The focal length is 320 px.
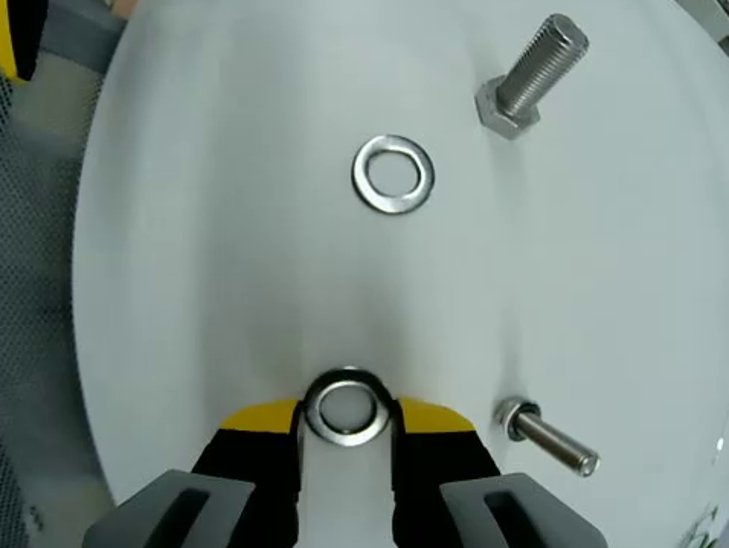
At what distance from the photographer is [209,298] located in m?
0.13

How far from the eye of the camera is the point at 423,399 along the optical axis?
0.13 meters

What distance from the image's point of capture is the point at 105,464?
116mm

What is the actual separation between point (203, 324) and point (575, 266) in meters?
0.18

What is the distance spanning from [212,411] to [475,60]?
22.0 centimetres

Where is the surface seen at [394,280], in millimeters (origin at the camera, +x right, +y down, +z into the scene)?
(12, 2, 132)

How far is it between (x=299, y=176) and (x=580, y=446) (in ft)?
0.50

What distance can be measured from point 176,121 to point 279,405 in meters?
0.14

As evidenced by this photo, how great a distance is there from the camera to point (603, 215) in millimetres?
141

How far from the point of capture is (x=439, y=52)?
14.0cm

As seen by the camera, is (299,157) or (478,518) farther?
(299,157)

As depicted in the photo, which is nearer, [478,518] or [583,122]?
[478,518]

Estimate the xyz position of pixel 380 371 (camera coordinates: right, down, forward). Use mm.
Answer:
(7, 40, 129)

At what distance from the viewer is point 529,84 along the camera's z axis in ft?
0.34

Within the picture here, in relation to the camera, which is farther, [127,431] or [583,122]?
[583,122]

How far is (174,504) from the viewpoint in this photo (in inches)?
1.78

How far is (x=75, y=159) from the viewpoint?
4.97 inches

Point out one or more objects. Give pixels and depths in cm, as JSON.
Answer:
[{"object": "small bolt", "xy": [545, 438], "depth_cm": 9.7}, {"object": "loose washer", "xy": [392, 176], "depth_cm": 13.3}, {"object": "large bolt", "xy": [529, 77], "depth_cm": 10.0}]
